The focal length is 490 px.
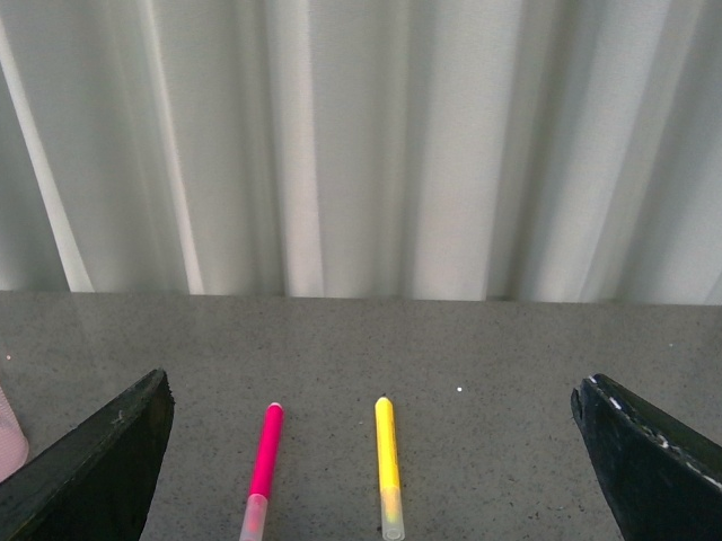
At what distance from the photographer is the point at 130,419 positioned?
0.078 metres

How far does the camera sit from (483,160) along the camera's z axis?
54.9cm

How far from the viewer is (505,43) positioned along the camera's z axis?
48.1 cm

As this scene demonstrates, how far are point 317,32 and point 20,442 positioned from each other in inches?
18.13

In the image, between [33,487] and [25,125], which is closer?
[33,487]

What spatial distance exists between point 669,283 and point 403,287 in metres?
0.340

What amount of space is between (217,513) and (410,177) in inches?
16.43

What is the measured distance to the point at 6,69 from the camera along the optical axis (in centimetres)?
48.3

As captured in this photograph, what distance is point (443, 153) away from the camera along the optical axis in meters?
0.557

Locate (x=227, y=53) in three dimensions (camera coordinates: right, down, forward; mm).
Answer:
(-146, -235, 527)

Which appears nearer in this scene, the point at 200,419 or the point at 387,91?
the point at 200,419

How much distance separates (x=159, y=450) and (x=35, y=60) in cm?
56.5

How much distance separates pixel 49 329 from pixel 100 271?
0.103m

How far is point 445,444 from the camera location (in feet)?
1.411

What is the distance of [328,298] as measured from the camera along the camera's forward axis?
2.121ft

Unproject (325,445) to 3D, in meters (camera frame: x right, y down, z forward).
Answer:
(-0.032, 0.154, 0.426)

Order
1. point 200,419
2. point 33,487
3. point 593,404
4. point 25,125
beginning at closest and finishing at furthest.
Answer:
1. point 33,487
2. point 593,404
3. point 200,419
4. point 25,125

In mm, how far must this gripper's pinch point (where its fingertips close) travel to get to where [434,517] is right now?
316

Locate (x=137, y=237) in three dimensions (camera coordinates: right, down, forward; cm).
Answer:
(-30.6, -4.5, 65.0)

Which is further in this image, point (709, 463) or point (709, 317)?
point (709, 317)

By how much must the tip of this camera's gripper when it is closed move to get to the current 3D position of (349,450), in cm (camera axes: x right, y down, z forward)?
(-1.2, 13.1, 32.1)

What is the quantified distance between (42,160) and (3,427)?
315 millimetres

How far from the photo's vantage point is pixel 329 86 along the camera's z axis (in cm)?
51.0

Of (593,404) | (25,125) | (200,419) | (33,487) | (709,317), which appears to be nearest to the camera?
(33,487)

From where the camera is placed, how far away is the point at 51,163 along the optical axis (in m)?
0.545

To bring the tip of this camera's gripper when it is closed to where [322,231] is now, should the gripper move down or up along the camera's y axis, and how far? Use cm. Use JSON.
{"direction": "up", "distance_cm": 7.1}

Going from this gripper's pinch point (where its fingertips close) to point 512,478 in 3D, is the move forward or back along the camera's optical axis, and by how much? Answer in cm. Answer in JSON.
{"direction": "forward", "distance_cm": 30.1}
